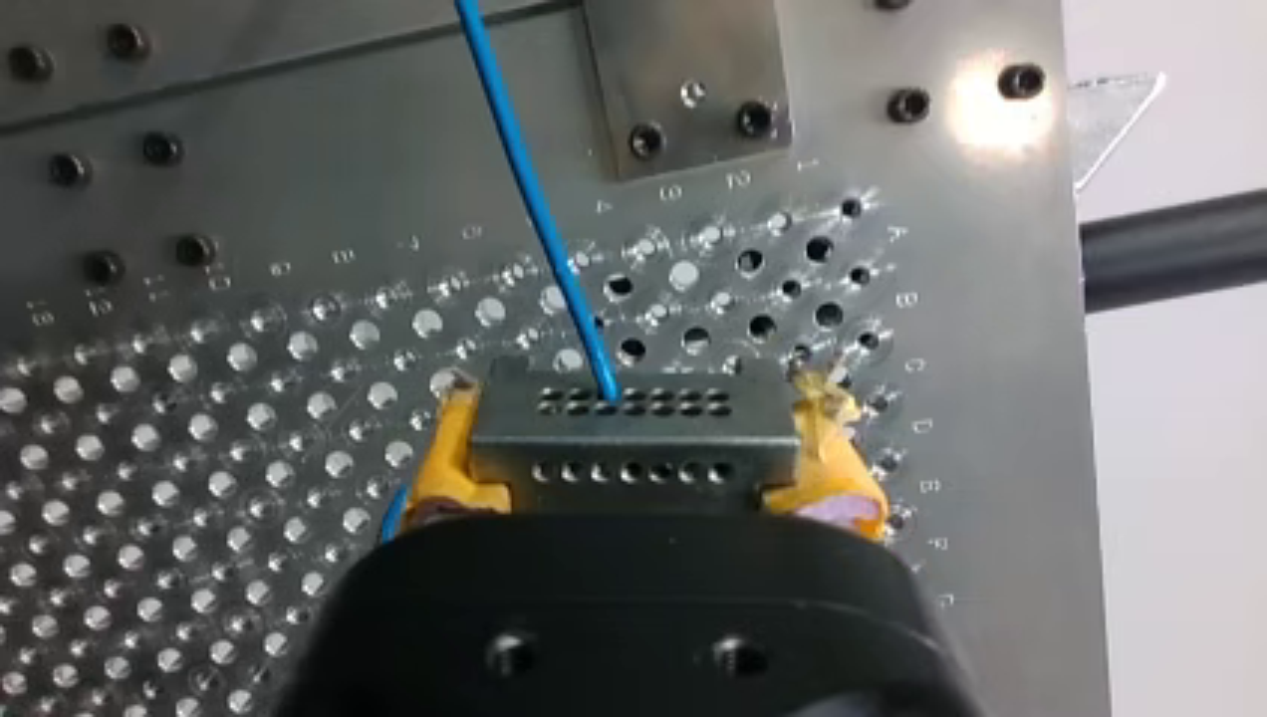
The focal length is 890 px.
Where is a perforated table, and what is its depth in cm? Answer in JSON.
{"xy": [225, 449], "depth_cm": 29.1}
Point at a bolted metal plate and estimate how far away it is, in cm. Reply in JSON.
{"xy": [679, 73], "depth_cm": 24.8}
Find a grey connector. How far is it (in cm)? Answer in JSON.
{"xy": [629, 407], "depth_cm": 12.4}
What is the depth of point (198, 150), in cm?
26.5
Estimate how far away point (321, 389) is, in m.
0.284
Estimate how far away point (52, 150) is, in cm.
26.8
